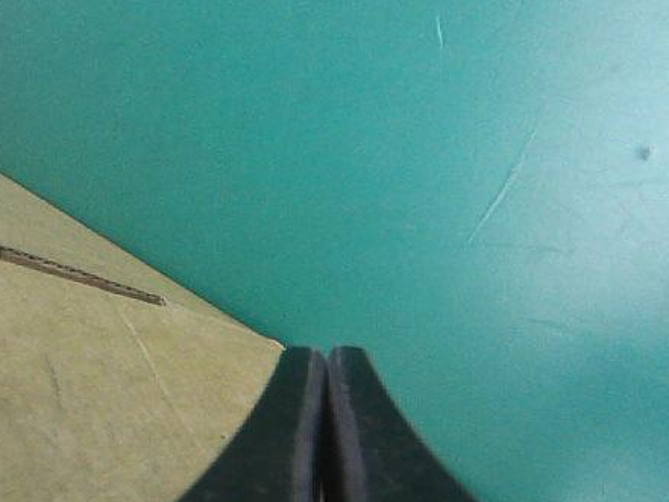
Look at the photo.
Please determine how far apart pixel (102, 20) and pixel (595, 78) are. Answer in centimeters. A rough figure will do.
Estimated: 20 cm.
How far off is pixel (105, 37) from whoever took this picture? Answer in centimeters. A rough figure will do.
Maybe 31 cm.
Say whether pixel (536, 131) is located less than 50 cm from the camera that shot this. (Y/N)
Y
